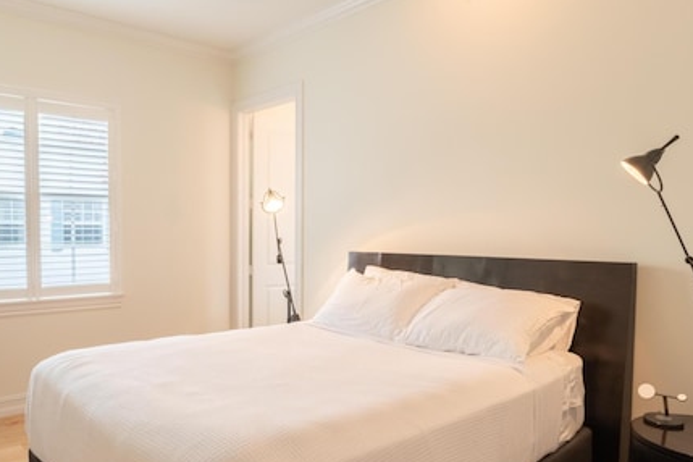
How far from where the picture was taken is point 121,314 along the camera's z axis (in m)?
3.99

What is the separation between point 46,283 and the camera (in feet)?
11.9

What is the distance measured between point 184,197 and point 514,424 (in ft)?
10.8

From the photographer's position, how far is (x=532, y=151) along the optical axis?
2874mm

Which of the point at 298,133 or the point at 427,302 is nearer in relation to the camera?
the point at 427,302

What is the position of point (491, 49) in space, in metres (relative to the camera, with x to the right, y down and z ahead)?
(0.77, -0.97, 3.04)

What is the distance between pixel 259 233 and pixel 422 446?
11.0 feet

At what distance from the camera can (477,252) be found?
3.06 meters

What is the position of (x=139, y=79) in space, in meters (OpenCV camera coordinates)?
(-1.63, -1.18, 4.10)

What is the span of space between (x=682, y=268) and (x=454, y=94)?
1463 millimetres

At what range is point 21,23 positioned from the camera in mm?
3503

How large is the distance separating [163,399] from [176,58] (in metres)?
3.44

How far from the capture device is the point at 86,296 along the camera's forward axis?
3787 millimetres

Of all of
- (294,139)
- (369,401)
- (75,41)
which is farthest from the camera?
(294,139)

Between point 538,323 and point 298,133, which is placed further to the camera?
point 298,133

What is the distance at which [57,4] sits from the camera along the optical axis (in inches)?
139

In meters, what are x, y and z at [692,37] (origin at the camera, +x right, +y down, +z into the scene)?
(1.40, -0.78, 2.41)

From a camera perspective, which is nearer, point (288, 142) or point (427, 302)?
point (427, 302)

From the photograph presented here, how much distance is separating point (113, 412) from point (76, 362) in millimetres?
542

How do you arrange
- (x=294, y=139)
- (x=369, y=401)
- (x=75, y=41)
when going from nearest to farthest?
(x=369, y=401) < (x=75, y=41) < (x=294, y=139)

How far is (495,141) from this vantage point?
9.89 ft

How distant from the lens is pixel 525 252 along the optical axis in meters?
2.88

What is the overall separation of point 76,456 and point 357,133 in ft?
8.74
